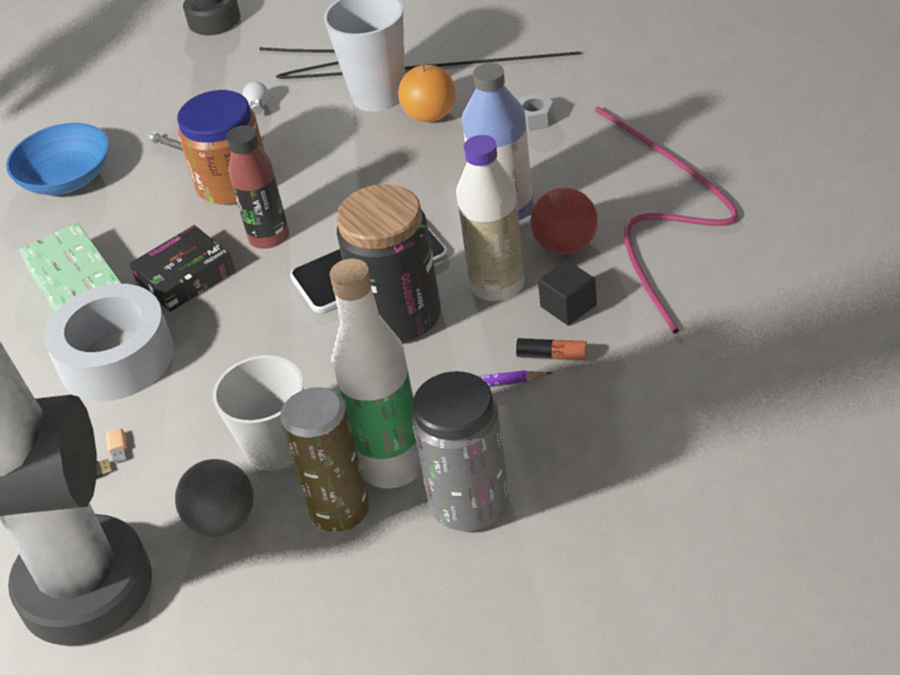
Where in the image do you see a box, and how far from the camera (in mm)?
(67, 264), 1439 mm

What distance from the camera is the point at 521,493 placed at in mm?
1204

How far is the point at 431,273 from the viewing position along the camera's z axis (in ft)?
4.324

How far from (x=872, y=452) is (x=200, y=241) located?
2.297ft

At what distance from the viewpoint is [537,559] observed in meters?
1.154

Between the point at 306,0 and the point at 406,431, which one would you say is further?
the point at 306,0

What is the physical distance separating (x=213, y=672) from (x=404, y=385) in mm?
277

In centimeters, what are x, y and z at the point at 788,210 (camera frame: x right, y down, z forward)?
(34.5, -12.9, 142.1)

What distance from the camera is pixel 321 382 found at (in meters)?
1.325

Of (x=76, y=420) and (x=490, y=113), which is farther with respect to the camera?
(x=490, y=113)

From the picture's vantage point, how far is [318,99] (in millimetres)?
1654

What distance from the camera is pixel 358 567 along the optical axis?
46.02 inches

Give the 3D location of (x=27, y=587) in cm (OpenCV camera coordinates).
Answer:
(-34.8, 20.6, 115.0)

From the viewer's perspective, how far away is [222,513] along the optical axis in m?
1.167

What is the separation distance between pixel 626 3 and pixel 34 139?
0.730 metres

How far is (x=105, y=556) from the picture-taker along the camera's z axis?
114.1cm

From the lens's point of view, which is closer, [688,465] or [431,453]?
[431,453]

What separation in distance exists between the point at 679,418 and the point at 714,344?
0.319 ft
